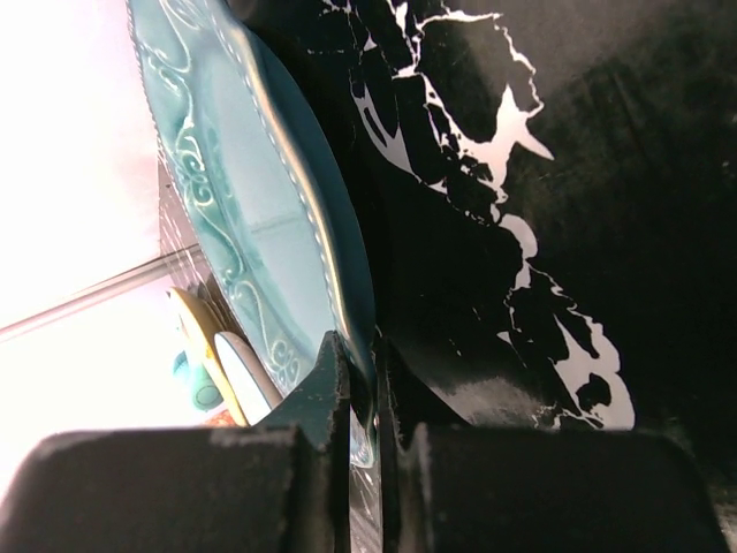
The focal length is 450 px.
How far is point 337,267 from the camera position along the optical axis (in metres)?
0.12

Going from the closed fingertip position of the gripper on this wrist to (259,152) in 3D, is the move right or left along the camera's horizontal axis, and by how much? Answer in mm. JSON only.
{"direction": "left", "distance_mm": 43}

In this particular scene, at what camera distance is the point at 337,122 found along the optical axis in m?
0.13

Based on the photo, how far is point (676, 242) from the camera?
6.6cm

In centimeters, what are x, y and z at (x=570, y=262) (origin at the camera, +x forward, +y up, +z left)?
(8.3, 0.4, -3.6)

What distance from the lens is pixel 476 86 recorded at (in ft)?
0.27

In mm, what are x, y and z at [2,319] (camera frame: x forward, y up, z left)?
(732, -63, 607)

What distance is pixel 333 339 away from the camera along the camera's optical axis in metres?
0.13

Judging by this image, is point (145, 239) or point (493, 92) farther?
point (145, 239)

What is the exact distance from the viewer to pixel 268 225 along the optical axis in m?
0.21

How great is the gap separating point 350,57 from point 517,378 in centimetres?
8.9

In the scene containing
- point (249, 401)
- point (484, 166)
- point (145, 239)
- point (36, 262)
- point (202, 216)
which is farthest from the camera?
point (145, 239)

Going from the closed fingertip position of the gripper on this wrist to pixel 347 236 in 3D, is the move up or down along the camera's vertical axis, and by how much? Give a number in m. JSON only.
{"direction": "up", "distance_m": 0.031}

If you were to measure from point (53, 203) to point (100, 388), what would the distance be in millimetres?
492

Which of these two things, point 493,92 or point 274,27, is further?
point 274,27

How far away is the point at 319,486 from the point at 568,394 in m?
0.07

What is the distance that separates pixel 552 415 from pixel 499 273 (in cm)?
3.6

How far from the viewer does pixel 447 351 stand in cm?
13.2

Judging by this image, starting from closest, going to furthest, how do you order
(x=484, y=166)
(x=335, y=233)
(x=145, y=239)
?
(x=484, y=166) → (x=335, y=233) → (x=145, y=239)

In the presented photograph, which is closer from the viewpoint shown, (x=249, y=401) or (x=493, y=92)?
(x=493, y=92)

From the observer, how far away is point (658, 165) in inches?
2.49

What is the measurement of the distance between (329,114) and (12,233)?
0.46 meters

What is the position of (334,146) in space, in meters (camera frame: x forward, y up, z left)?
(0.136, 0.041, 0.012)

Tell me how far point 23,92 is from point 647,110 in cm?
31.7

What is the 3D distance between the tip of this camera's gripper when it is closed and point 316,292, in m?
0.05

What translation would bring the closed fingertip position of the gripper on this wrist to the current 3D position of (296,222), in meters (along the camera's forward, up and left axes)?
(0.032, 0.043, 0.029)

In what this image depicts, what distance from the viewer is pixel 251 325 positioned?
252 mm
